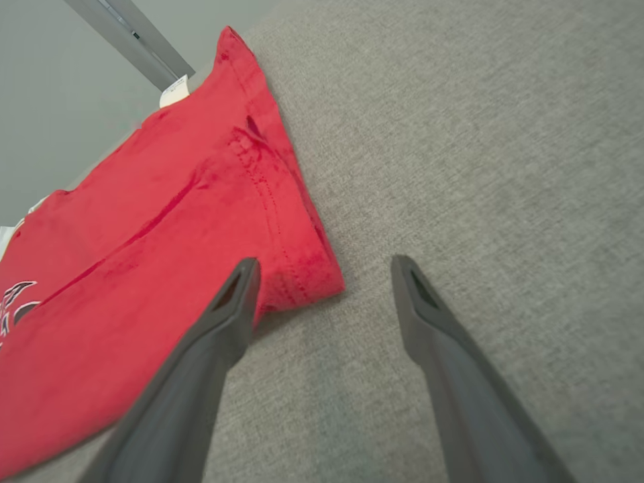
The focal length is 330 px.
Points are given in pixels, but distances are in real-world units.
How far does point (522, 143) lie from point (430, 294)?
0.228 ft

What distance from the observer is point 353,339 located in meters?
0.11

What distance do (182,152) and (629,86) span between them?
0.21m

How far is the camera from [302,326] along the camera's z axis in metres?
0.12

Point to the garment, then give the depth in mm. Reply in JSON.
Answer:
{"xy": [166, 221], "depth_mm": 173}

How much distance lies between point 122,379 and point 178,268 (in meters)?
0.05

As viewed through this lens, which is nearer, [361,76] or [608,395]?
[608,395]

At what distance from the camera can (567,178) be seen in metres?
0.10

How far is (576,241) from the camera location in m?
0.10

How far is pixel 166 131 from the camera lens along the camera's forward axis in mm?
233

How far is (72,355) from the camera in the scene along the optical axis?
0.526 ft

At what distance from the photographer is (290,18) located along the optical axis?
0.810 feet

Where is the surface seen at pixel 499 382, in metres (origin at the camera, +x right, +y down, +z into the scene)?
(0.035, 0.028, 0.066)

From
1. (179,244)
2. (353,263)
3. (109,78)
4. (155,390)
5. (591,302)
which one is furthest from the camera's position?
(109,78)

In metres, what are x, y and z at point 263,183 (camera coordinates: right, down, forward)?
(-0.027, -0.026, 0.149)

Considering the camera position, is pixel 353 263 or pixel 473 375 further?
pixel 353 263

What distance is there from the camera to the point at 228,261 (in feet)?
0.47

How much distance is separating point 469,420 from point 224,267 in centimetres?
10.9
